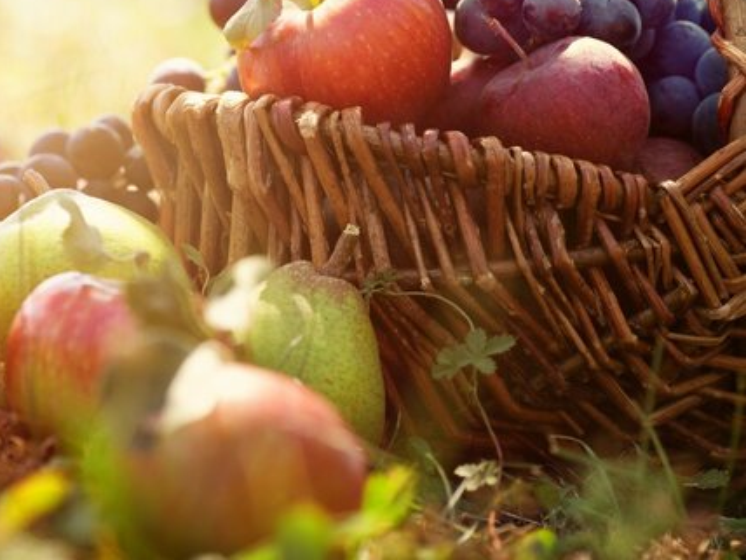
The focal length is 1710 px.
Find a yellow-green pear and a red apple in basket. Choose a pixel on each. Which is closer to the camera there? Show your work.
Yellow-green pear: pixel (319, 341), depth ~ 52.7 cm
Red apple in basket: pixel (347, 35), depth ~ 58.2 cm
Compare the depths: 52.7 < 58.2
Closer: yellow-green pear
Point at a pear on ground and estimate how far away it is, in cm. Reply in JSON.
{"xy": [46, 257], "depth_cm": 55.1}
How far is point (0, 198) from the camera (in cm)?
66.4
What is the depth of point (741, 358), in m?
0.563
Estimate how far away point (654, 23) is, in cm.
63.7
